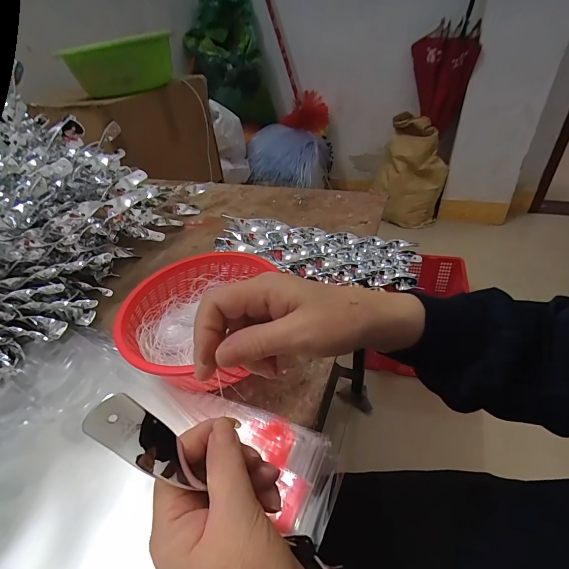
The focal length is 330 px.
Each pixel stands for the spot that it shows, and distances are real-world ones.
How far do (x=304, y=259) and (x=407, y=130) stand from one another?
1.490m

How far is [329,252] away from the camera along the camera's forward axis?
1.614 feet

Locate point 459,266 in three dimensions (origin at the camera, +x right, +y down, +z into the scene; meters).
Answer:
(0.688, -0.069, 1.317)

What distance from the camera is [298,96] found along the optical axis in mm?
1755

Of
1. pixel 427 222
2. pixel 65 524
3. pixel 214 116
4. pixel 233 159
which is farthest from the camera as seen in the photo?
pixel 427 222

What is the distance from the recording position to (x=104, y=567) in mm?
251

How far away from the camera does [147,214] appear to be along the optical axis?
2.043 ft

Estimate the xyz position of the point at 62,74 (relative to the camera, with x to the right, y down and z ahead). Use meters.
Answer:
(-0.580, -0.547, 0.872)

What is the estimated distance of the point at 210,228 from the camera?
0.637 meters

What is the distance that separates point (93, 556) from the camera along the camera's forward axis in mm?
257

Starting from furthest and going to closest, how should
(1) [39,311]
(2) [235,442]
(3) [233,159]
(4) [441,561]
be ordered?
1. (3) [233,159]
2. (1) [39,311]
3. (4) [441,561]
4. (2) [235,442]

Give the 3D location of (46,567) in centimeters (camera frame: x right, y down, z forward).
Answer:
(-18.1, 21.6, 25.5)

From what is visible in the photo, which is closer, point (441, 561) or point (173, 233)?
point (441, 561)

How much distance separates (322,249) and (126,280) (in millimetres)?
324

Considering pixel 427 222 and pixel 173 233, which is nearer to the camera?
pixel 173 233

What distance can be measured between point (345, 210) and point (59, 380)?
0.527 meters

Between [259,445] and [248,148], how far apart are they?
162.8 centimetres

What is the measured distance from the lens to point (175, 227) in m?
0.643

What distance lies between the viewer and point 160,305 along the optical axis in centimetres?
41.4

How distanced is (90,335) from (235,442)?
13.50 inches

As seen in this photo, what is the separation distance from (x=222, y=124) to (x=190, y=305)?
49.03 inches

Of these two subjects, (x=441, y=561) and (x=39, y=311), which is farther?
(x=39, y=311)

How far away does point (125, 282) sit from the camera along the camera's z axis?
54.5 centimetres
